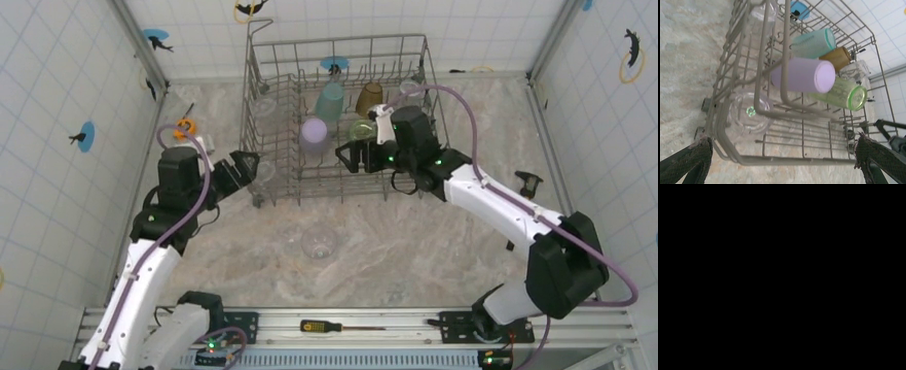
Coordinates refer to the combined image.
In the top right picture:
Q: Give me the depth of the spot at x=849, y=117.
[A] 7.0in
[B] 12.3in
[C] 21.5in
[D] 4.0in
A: [C]
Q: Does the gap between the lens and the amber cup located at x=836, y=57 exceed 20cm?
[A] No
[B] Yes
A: [B]
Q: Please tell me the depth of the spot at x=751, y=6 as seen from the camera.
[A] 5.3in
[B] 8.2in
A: [B]
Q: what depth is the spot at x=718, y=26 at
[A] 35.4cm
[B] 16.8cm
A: [A]
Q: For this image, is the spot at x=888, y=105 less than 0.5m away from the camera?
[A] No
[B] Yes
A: [A]
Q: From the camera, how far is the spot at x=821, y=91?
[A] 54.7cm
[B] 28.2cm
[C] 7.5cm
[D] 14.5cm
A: [B]
